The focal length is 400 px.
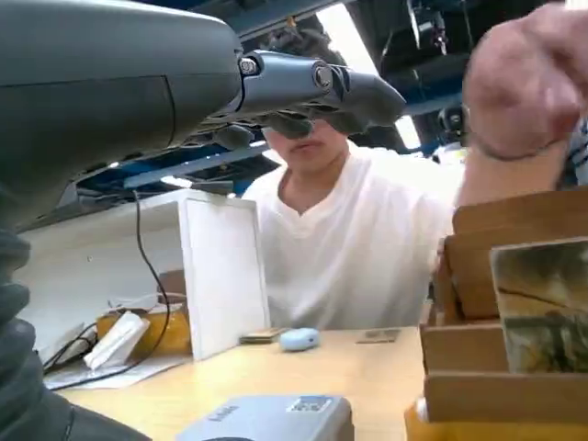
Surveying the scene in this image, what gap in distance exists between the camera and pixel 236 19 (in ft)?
8.787

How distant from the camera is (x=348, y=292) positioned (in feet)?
2.279

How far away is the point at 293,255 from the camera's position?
0.744 meters

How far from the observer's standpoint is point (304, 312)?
0.716m

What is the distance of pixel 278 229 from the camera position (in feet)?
2.485

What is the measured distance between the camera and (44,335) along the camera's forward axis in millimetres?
942

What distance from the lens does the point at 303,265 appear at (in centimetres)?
73.6

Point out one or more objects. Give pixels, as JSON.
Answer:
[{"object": "sensor", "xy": [270, 418]}, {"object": "pictured card", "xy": [587, 298]}]
